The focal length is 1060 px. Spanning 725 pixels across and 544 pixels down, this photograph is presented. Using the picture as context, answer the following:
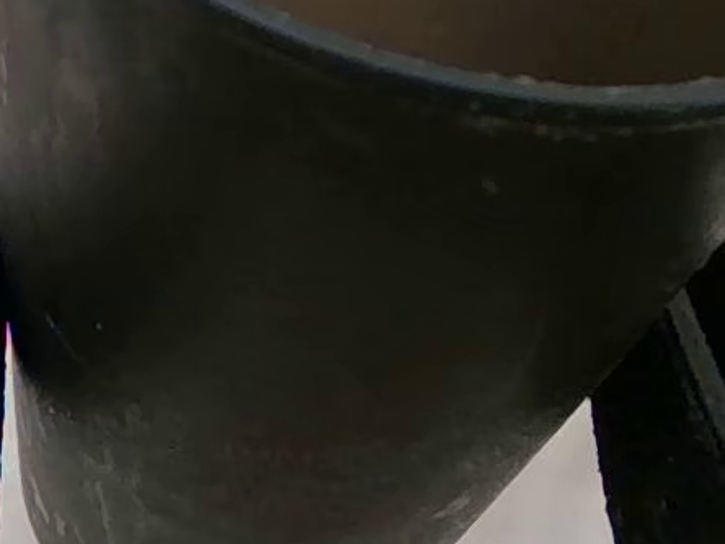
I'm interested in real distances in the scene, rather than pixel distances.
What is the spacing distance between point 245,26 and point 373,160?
0.01m

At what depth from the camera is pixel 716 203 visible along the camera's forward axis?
9.3 cm

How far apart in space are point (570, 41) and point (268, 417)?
72 millimetres

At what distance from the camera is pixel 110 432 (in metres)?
0.13

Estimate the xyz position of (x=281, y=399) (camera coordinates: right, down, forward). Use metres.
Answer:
(-0.008, 0.012, 0.108)

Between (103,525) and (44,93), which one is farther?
(103,525)

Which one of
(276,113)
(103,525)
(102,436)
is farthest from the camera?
(103,525)

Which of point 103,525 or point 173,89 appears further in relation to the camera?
point 103,525

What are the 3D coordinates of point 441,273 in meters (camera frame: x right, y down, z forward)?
(0.006, 0.000, 0.089)

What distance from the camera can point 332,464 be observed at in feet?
0.39

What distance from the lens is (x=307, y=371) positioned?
103 mm

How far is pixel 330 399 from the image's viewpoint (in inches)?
4.20

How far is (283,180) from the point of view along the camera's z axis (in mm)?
81

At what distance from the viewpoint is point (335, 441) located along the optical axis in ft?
0.37

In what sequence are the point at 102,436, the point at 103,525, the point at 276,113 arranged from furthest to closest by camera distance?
the point at 103,525 > the point at 102,436 > the point at 276,113

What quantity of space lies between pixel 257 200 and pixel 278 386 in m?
0.03

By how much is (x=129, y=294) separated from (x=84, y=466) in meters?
0.05

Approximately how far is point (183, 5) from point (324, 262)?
0.03m

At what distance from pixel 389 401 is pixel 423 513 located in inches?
1.39

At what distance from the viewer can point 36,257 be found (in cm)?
11.2

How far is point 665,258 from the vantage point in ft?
0.32

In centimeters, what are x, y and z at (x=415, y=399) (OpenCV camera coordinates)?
(0.5, 1.2, 10.7)
